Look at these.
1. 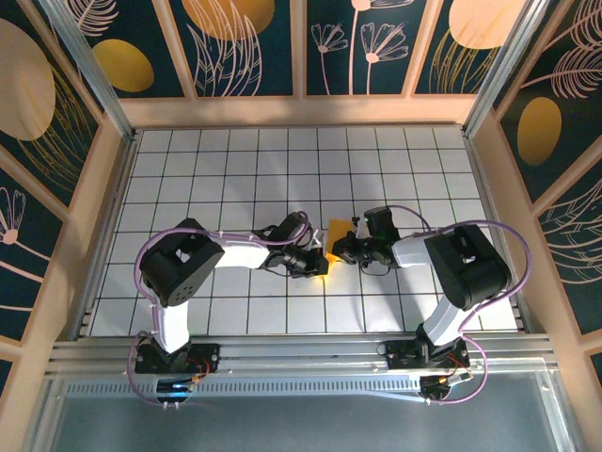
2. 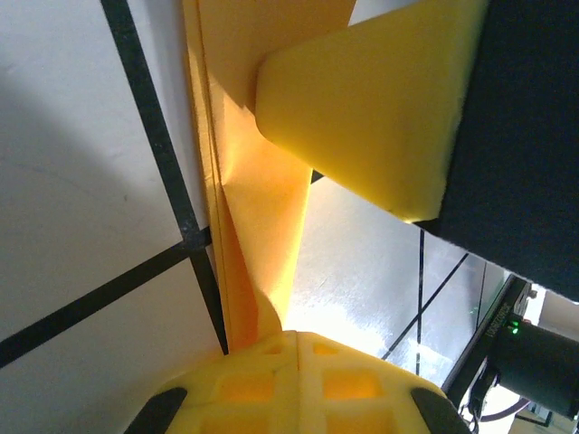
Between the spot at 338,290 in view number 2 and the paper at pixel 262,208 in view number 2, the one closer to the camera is the paper at pixel 262,208 in view number 2.
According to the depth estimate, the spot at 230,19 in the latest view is 6.4 cm from the camera.
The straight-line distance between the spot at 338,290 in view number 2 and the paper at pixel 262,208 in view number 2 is 5.0 cm.
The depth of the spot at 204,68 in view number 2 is 6.4 cm.
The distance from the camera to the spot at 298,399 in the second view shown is 6.1 cm.
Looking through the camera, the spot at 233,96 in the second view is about 6.9 cm away.
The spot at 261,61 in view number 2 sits 7.2 cm from the camera.
